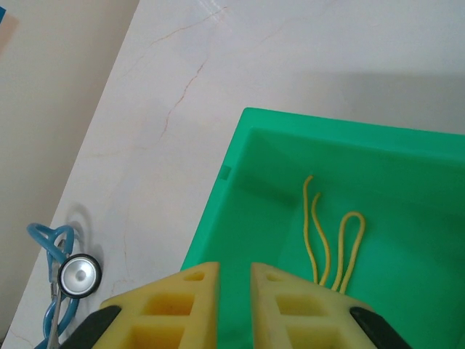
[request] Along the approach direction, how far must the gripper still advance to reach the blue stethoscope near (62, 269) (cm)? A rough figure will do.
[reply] About 15 cm.
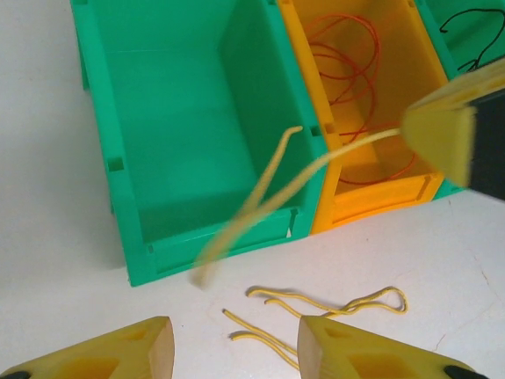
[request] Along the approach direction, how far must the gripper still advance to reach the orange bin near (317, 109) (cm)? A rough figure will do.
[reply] About 14 cm.
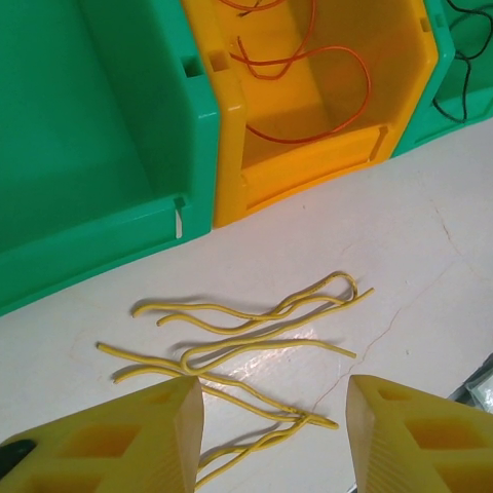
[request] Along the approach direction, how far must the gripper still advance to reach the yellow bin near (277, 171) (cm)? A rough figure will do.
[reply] About 11 cm.
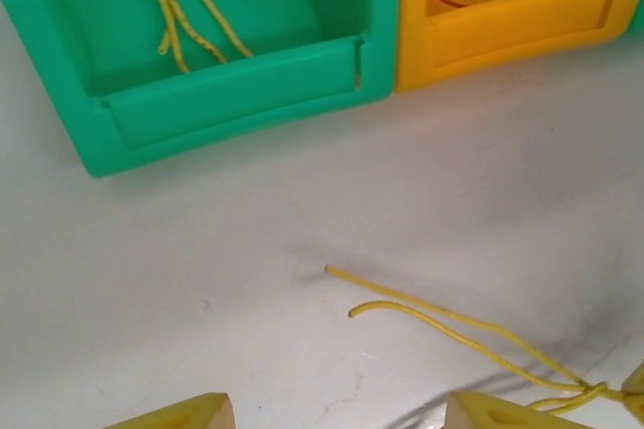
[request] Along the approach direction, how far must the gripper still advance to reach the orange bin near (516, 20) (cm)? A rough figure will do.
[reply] About 16 cm.
